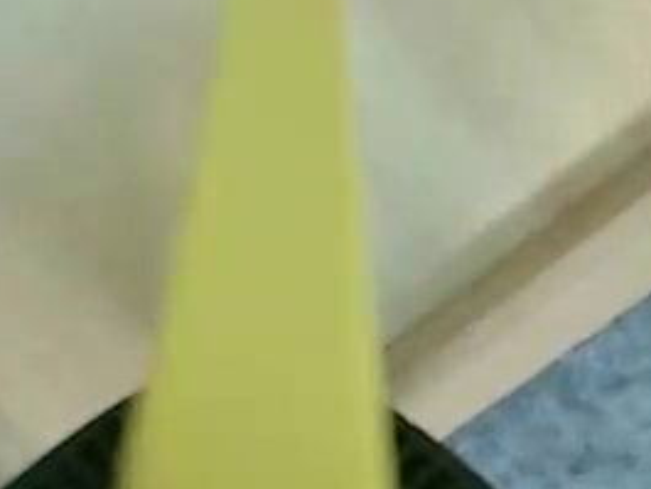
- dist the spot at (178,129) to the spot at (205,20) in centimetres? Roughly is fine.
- The 3D distance between the spot at (178,129) and the spot at (205,20) comes to 1 centimeter.
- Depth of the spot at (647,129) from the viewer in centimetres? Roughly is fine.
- Along the camera's viewing axis, the spot at (647,129) is 11 centimeters out.
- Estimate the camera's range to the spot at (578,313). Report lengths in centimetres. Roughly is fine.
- The spot at (578,313) has a depth from the camera of 12 centimeters.
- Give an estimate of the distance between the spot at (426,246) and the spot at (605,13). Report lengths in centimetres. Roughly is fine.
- A straight line from the spot at (426,246) to the spot at (605,13) would be 3 centimeters long.
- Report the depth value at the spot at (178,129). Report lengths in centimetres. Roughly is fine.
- The distance between the lens and the spot at (178,129) is 11 centimeters.
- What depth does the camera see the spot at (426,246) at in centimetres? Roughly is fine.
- From where the picture was taken, the spot at (426,246) is about 12 centimeters away.
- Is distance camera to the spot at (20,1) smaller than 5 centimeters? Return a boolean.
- false
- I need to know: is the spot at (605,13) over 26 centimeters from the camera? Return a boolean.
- false
